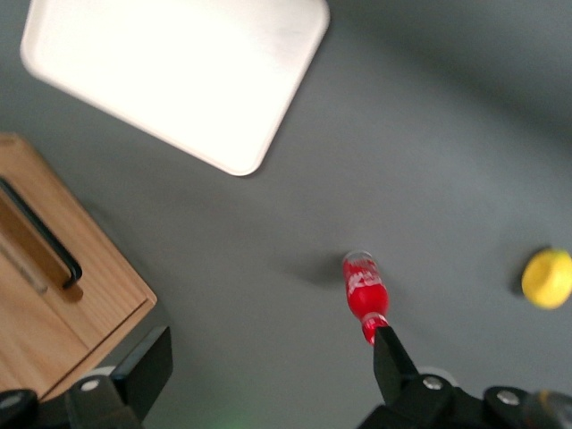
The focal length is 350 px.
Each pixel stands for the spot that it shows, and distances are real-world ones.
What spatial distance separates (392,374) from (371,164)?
0.423 meters

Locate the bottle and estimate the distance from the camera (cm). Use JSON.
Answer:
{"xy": [363, 295], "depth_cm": 40.6}

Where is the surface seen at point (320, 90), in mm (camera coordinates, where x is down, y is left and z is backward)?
(-175, -42, -483)

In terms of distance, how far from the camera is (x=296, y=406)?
0.624 meters

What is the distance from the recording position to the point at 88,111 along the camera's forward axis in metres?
0.516

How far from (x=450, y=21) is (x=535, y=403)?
1.617ft

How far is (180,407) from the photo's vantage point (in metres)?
0.646

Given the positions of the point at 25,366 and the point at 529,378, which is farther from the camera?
the point at 529,378

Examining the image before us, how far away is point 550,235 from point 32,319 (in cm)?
70.0

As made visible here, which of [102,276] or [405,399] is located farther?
[102,276]

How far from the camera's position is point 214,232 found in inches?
21.70

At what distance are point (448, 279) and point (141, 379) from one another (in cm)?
52.0

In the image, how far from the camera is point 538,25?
441 millimetres

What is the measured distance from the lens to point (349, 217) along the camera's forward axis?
20.71 inches

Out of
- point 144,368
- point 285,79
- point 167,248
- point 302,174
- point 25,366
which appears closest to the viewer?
point 144,368

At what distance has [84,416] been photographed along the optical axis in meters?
0.085

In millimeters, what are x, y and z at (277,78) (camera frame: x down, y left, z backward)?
(-192, 18, -483)

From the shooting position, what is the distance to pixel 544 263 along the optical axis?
0.482 metres
